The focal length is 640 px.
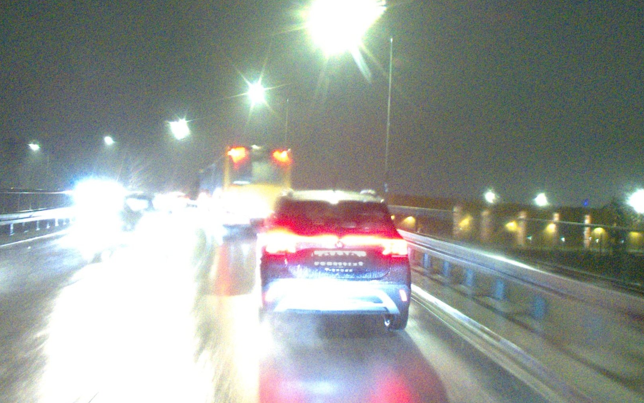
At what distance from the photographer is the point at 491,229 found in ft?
55.2

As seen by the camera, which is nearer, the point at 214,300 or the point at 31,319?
the point at 31,319

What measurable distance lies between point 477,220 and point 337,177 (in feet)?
39.3

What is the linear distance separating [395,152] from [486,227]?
36.8 feet

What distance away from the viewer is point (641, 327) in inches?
206

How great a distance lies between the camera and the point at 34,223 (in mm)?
22352

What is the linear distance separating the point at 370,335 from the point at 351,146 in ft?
6.01

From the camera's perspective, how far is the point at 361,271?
6324mm

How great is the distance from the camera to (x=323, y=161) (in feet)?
20.9

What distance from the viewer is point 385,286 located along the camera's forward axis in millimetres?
6316

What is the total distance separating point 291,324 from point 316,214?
1087mm

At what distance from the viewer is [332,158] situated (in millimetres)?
6396

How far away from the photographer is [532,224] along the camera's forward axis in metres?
14.4

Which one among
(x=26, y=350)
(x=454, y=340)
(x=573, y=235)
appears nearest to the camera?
(x=26, y=350)

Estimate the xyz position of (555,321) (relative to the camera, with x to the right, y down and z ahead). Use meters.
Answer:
(2.73, 1.33, 7.51)

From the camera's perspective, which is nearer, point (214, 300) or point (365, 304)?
point (365, 304)

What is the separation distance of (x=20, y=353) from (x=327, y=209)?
3162 mm

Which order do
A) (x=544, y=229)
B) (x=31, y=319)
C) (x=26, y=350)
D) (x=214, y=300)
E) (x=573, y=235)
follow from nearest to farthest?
(x=26, y=350)
(x=31, y=319)
(x=214, y=300)
(x=573, y=235)
(x=544, y=229)

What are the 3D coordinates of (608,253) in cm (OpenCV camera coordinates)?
(509, 88, 1144)

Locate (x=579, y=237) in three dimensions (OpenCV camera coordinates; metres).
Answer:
(4.97, 0.67, 12.36)

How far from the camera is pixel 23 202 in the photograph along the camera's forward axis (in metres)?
30.0

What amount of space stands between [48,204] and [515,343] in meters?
34.5

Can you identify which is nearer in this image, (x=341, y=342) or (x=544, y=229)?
(x=341, y=342)
